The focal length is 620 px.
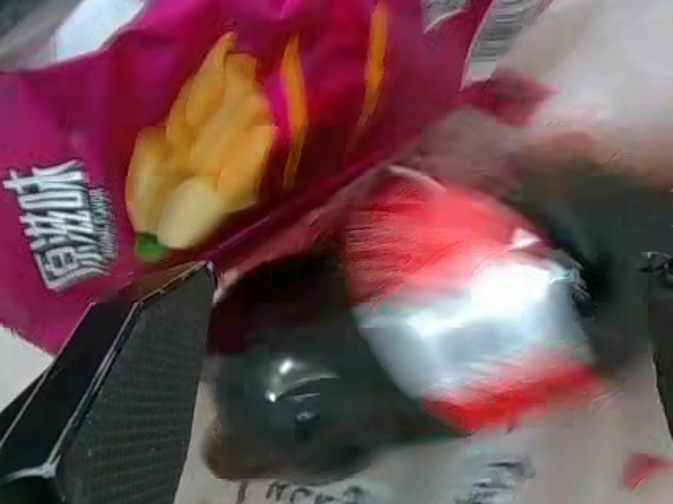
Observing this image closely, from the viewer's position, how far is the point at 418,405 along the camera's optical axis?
114mm

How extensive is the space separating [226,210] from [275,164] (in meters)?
0.01

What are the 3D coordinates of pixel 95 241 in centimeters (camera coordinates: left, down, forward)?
(4.4, -0.2, 11.4)

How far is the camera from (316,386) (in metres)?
0.12

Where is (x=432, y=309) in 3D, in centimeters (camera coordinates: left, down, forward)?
(-1.7, 1.0, 11.3)

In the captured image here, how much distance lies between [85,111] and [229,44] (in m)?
0.03

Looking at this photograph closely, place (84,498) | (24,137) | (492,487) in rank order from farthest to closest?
(492,487) > (24,137) > (84,498)

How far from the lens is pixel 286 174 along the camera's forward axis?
119mm

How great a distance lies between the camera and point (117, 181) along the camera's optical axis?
0.356ft

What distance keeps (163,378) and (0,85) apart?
0.05 meters

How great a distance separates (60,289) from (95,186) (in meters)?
0.02

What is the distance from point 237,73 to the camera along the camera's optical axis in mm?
106

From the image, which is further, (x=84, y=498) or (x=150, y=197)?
(x=150, y=197)

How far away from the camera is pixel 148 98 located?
0.10 metres

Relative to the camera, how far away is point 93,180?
0.349 ft

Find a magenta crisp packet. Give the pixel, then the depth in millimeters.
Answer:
[262, 107], 109 millimeters

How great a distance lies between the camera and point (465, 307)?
0.364 ft

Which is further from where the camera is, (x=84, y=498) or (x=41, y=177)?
(x=41, y=177)
